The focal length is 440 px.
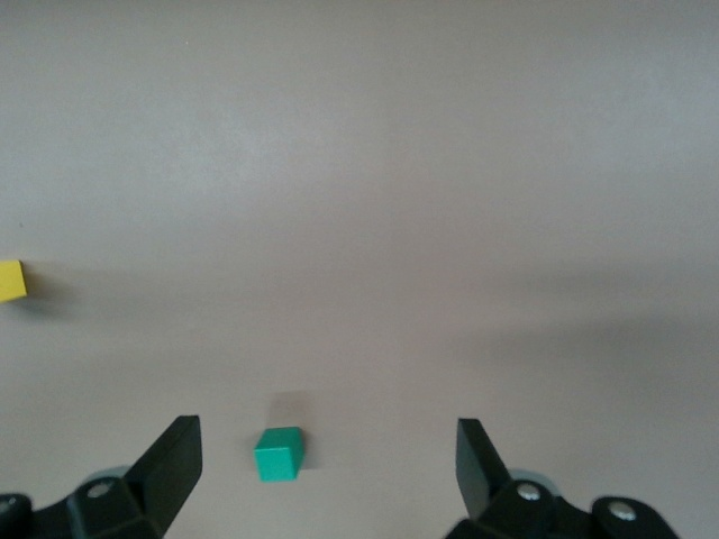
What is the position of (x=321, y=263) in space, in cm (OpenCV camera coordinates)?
(-5.1, -1.0, 54.8)

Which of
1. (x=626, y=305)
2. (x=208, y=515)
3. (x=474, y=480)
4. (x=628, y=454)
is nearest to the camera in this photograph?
(x=474, y=480)

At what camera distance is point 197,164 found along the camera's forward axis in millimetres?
538

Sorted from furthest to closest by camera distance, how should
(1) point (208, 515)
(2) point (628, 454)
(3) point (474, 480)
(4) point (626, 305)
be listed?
(1) point (208, 515) > (2) point (628, 454) > (4) point (626, 305) > (3) point (474, 480)

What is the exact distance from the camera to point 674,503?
1.852 feet

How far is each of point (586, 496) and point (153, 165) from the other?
2.338ft

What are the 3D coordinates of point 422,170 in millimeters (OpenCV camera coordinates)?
(71, -119, 513)

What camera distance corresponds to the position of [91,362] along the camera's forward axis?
2.002 ft

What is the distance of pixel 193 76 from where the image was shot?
51.7 centimetres

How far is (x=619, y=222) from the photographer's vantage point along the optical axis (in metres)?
0.50

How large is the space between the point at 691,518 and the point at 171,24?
0.90 metres

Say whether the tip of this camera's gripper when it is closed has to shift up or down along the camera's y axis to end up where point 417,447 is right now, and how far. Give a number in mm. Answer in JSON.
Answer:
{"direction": "down", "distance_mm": 179}

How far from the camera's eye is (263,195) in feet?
1.76

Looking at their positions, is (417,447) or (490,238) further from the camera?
(417,447)

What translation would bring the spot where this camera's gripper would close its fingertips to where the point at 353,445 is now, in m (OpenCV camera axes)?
(-0.002, 0.179, 0.432)

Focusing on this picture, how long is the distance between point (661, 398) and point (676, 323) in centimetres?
9.7

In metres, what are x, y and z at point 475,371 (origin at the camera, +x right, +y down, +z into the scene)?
(0.145, 0.128, 0.556)

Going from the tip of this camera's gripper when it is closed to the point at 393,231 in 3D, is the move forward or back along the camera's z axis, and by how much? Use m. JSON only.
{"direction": "forward", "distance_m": 0.367}

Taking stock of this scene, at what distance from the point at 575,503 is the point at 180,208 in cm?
65.2

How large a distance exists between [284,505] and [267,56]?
604 mm

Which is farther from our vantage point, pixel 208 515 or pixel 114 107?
pixel 208 515

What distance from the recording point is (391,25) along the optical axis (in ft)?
1.59

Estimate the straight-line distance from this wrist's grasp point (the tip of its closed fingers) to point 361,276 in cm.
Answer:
38.6

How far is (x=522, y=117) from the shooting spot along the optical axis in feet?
1.61

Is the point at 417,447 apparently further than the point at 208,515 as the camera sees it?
No

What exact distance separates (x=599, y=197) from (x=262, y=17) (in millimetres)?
440

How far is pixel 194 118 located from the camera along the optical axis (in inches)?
20.75
